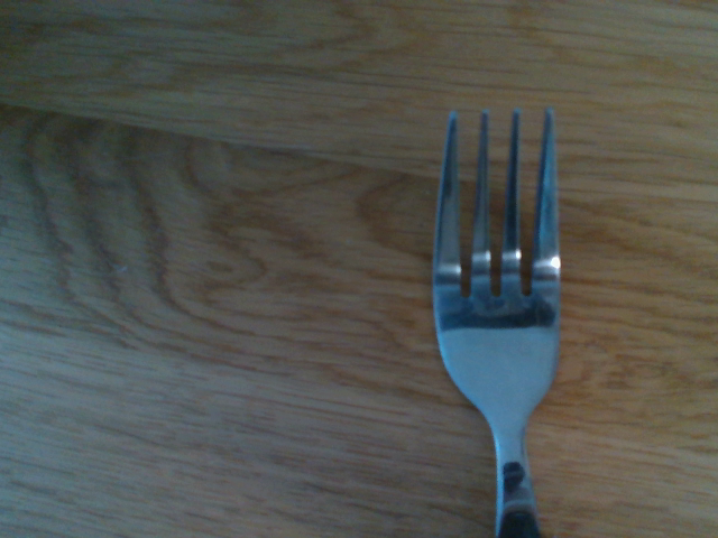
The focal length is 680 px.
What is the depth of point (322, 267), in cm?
16.6
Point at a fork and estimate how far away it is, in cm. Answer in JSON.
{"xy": [497, 339], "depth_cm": 15.7}
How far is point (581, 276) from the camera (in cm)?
16.3
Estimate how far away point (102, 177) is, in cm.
17.0
